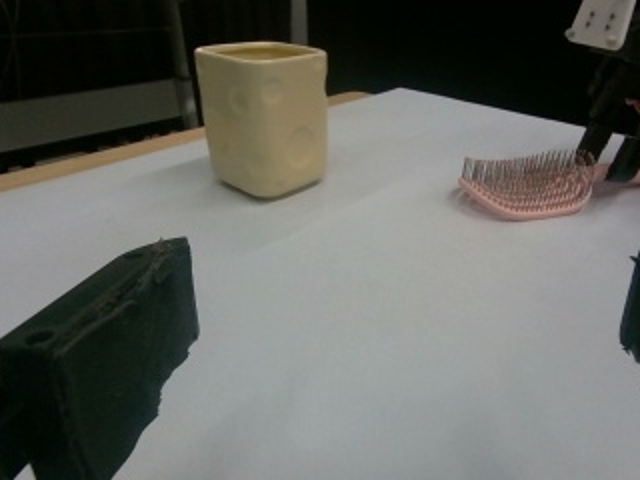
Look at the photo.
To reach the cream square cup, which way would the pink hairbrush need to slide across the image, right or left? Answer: left
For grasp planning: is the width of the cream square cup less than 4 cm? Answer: no
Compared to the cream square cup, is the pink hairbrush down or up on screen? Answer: down
